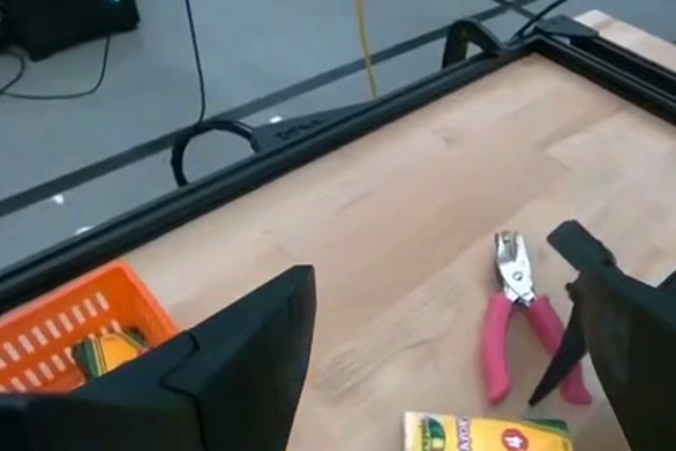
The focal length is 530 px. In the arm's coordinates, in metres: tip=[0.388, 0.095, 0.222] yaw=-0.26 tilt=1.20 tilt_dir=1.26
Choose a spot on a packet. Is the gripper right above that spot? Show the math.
Packet: at (488, 443)
Going straight down, the gripper lands: below the image
Offset right in the image ~ 0.067 m
Offset up in the image ~ 0.054 m
Image right, in the arm's axes = (cos(yaw), sin(yaw)) = (cos(-0.26), sin(-0.26)) = (0.966, -0.257)
Image up, in the arm's axes = (-sin(yaw), cos(yaw)) = (0.257, 0.966)
Move = offset right * image right + offset up * image up = 0.067 * (0.966, -0.257) + 0.054 * (0.257, 0.966) = (0.079, 0.035) m
New position = tip + move = (0.388, 0.095) + (0.079, 0.035) = (0.467, 0.130) m
Distance to move = sqrt(0.079**2 + 0.035**2) = 0.086 m
Lined up (within 0.02 m)? 0.086 >= 0.02, so no
